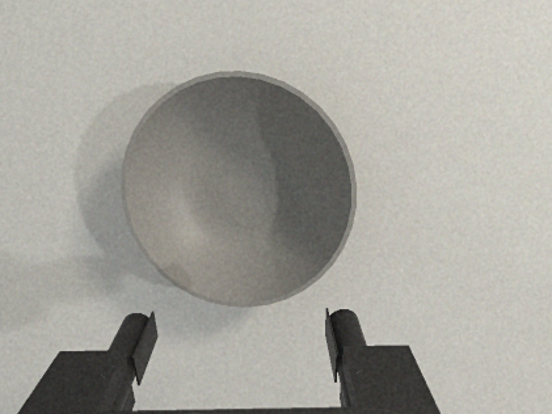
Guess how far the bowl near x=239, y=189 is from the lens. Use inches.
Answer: 10.6 inches
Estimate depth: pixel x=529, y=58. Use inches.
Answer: 9.4 inches
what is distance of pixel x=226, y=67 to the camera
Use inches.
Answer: 10.1 inches
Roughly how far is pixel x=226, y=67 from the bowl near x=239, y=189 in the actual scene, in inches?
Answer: 3.2 inches
